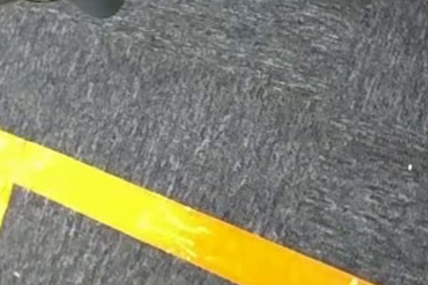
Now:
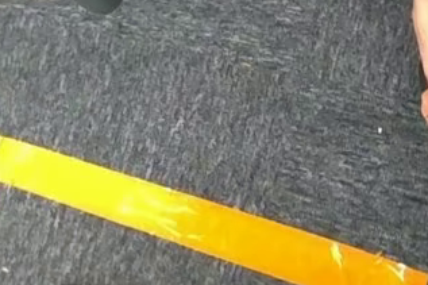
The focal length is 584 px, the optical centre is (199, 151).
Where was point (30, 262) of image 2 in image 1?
[42, 269]
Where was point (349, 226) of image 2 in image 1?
[370, 262]
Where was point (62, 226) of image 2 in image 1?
[78, 235]
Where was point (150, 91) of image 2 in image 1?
[178, 107]
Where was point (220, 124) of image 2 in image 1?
[247, 147]
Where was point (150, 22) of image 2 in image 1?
[183, 37]
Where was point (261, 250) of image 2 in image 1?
[278, 278]
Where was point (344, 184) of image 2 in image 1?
[369, 219]
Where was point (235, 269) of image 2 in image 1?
out of view
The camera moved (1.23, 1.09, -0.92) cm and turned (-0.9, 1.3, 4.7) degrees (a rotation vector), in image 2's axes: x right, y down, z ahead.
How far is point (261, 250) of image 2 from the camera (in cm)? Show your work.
Match in image 1: (278, 278)
Lens distortion: small
Corrected for the turn = (278, 278) rotated by (0.9, -1.3, -4.7) degrees = (274, 262)
Shift in x = 274 − 261 = 13 px
Pixels from centre = 274 − 199 = 75 px
Depth = (focal length × move right − pixels from centre × move ahead) / shift = (584 × 1.23 − 75 × (-0.92)) / 13 = (718.32 − (-69)) / 13 = 787.32 / 13 = 60.6 cm
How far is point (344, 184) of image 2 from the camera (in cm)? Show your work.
Match in image 1: (369, 219)
Lens distortion: small
Corrected for the turn = (369, 219) rotated by (0.9, -1.3, -4.7) degrees = (359, 196)
Shift in x = 359 − 344 = 15 px
Pixels from centre = 359 − 199 = 160 px
Depth = (focal length × move right − pixels from centre × move ahead) / shift = (584 × 1.23 − 160 × (-0.92)) / 15 = (718.32 − (-147.2)) / 15 = 865.52 / 15 = 57.7 cm
